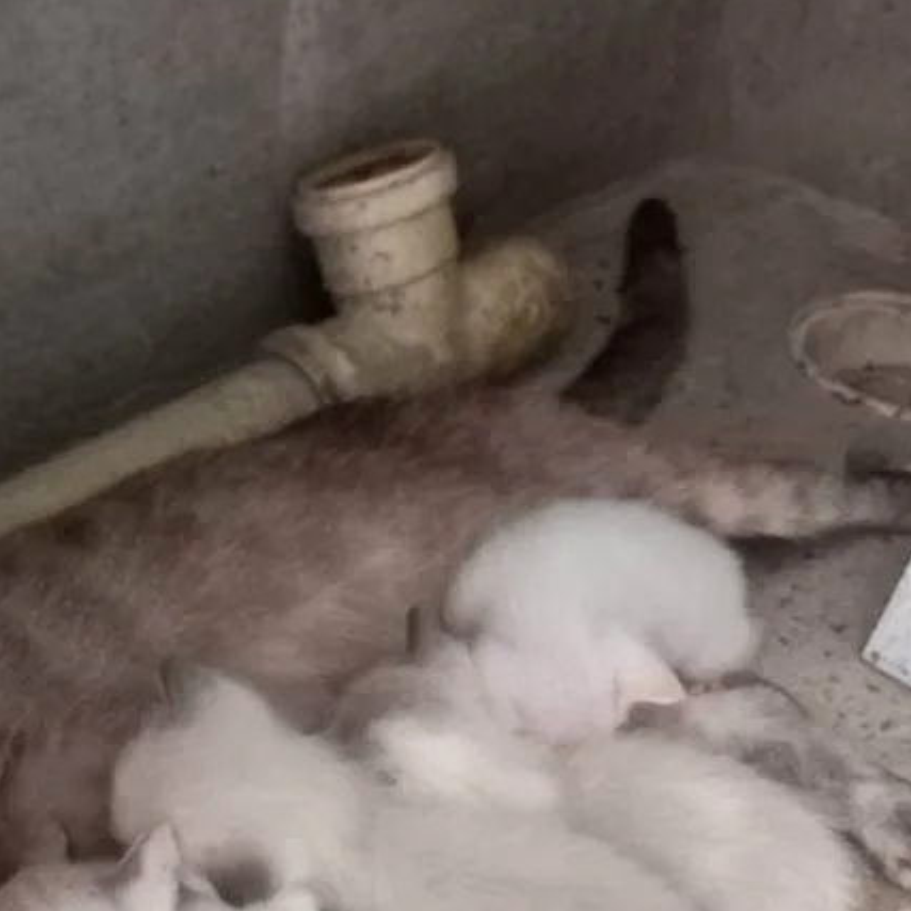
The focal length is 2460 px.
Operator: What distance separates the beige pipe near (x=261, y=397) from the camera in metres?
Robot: Roughly 0.733 metres
